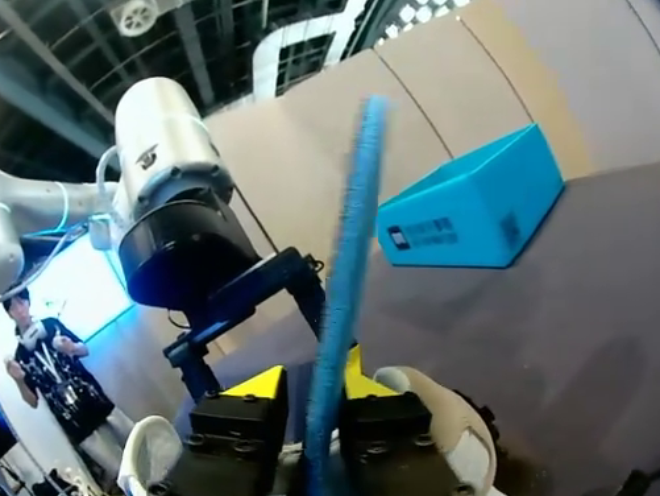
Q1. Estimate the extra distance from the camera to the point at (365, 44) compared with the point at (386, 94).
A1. The gap is 3.06 metres.

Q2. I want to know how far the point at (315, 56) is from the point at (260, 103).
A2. My estimate is 4.52 metres.

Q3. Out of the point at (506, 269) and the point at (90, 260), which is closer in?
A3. I'd say the point at (506, 269).

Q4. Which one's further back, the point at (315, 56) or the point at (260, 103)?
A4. The point at (315, 56) is the more distant one.

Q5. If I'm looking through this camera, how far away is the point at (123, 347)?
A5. 1.42 metres or so.

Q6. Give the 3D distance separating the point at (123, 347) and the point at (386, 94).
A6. Straight line: 2.58 metres.

